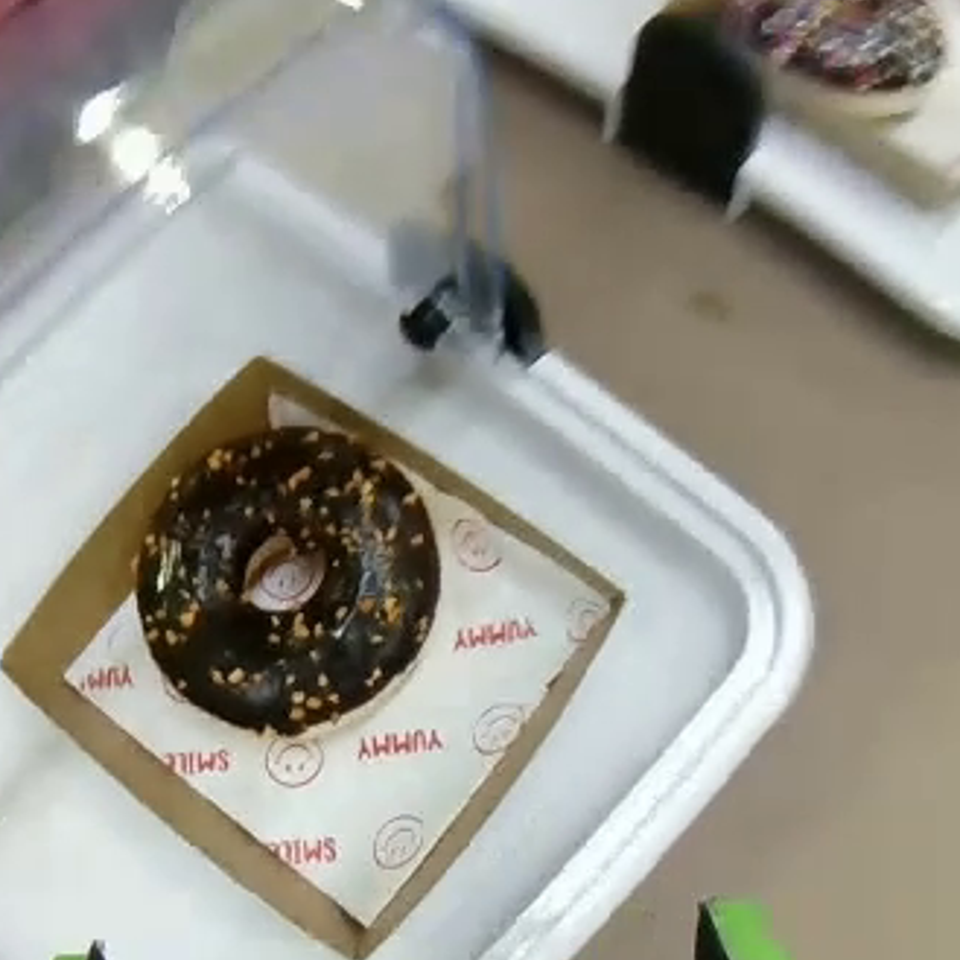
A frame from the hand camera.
<question>How wide does the hand have to open to take the chocolate donut at (275, 494)?</question>
<answer>90 mm.</answer>
<question>Estimate how far from the lens the chocolate donut at (275, 494) is.</question>
<answer>306 mm.</answer>
<question>Before the grasp: does the cardboard box at (94, 585) fit within a 69 mm grip aperture?</question>
<answer>No.</answer>
